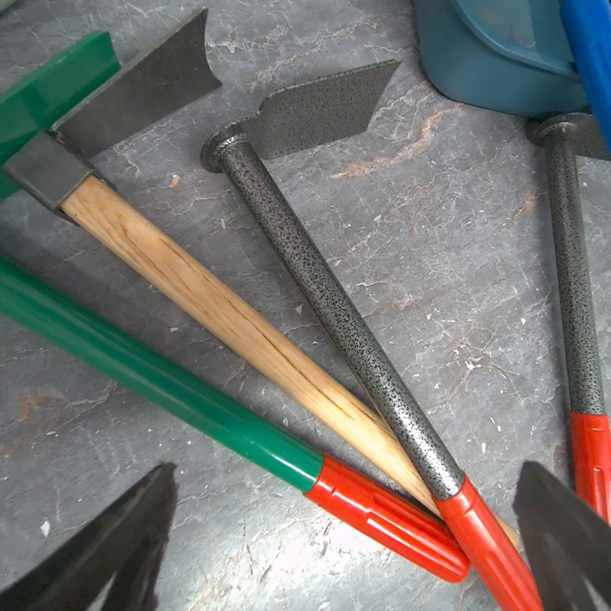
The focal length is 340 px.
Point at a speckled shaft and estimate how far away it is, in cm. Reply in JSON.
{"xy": [243, 166], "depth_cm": 19.4}
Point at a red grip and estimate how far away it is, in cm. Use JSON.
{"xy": [345, 493], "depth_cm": 19.2}
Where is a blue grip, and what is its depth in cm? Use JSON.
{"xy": [596, 39], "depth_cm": 23.2}
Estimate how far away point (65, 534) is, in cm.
17.3
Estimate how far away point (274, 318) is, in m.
0.225
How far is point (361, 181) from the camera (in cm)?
26.3
